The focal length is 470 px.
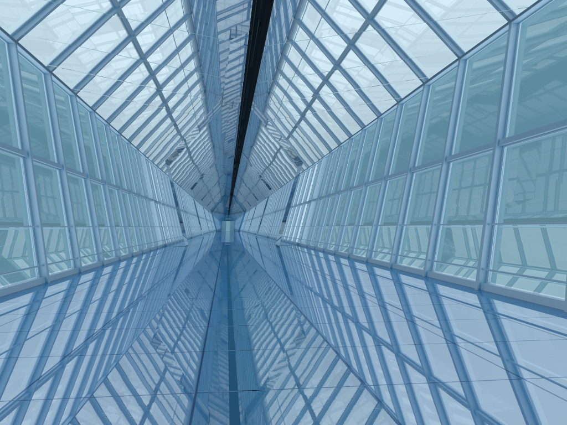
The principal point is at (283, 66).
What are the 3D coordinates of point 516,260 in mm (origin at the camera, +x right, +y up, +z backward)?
(16881, -14070, -33907)

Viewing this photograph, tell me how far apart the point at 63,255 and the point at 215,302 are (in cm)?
2053

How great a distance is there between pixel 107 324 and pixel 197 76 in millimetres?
5176

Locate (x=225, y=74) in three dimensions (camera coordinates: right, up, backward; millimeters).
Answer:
(-1087, -149, -8807)

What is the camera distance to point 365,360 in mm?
3348

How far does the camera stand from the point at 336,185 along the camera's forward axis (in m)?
33.1

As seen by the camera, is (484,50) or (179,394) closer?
(179,394)

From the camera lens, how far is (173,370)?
10.3 ft

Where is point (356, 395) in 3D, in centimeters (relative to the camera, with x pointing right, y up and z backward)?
(42, -187, -266)

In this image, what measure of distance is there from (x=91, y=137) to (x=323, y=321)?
27.0 m

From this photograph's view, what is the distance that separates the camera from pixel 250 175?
89.0ft

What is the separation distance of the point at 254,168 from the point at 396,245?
44.6ft

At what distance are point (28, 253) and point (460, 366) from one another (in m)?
26.4

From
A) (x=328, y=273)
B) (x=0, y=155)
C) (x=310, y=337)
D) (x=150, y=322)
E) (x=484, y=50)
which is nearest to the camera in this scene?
(x=310, y=337)

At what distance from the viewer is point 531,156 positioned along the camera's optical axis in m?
38.7

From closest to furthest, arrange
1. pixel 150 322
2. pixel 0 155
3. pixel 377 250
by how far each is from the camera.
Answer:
pixel 150 322
pixel 377 250
pixel 0 155

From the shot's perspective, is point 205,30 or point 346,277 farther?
point 346,277

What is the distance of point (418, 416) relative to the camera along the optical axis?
7.72ft

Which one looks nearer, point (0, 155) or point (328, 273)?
point (328, 273)

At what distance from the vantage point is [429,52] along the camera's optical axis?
9519 mm

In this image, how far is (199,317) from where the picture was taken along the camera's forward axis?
4947 mm

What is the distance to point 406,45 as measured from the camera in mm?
8706

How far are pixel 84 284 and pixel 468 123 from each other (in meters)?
34.3
